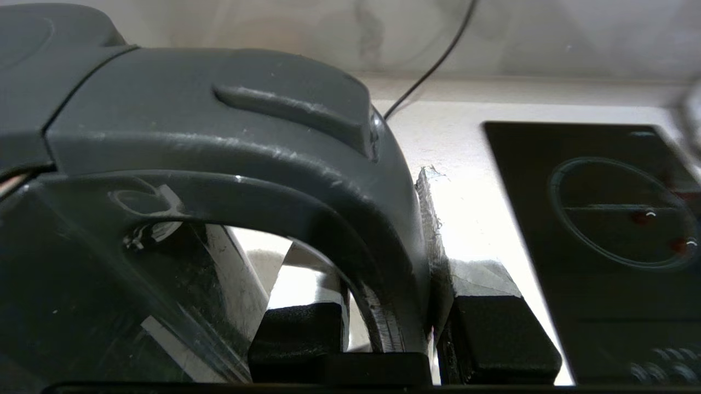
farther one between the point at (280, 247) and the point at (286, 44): the point at (286, 44)
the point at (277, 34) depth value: 54 cm
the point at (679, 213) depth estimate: 51 cm
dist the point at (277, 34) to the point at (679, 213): 64 cm
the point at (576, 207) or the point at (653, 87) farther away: the point at (653, 87)
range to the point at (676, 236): 48 cm
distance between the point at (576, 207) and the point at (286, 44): 49 cm
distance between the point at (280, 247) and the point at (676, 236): 53 cm
